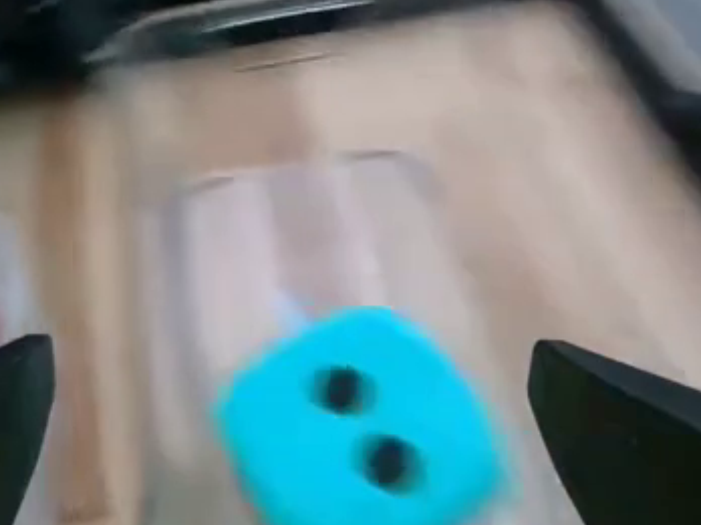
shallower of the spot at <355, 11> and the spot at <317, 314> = spot at <317, 314>
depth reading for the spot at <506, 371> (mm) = 324
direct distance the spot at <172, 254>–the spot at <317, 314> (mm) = 86
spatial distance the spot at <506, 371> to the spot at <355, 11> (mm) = 276
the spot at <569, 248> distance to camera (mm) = 365
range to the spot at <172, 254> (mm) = 347
